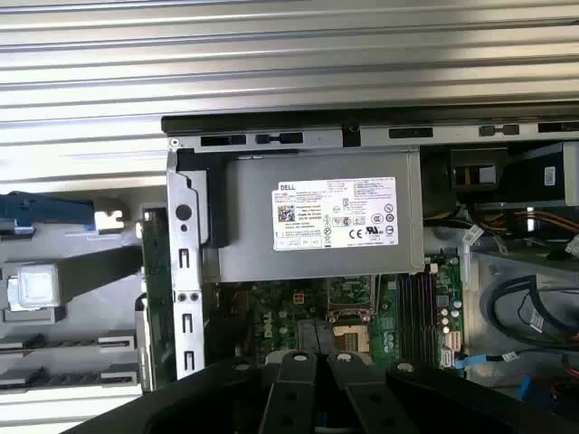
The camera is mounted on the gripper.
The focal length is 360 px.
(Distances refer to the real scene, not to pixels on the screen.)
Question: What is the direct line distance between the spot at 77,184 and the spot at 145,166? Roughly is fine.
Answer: 8 cm

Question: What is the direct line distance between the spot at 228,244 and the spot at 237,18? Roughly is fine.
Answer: 28 cm

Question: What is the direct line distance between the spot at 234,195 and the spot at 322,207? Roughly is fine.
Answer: 6 cm

